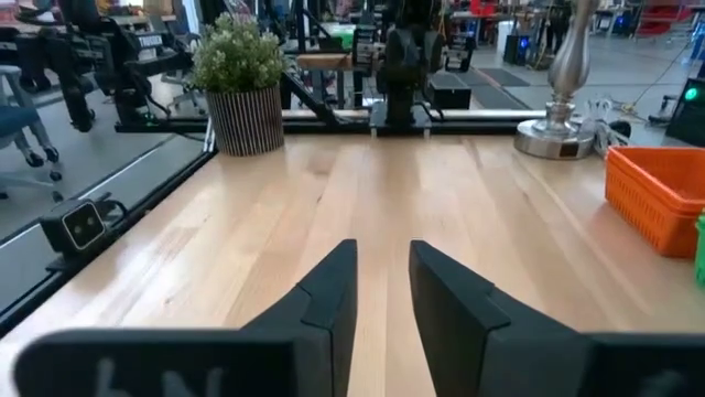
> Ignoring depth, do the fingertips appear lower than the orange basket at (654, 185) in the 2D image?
Yes
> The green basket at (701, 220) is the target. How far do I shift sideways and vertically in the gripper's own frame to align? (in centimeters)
Right: 30.9 cm / down: 7.6 cm
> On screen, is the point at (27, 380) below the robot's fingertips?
Yes
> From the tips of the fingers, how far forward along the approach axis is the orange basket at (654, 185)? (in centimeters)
25.4 cm
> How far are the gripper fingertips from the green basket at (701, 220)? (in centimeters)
37.7 cm
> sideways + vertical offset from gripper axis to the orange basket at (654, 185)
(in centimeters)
Right: 30.4 cm / down: 6.0 cm
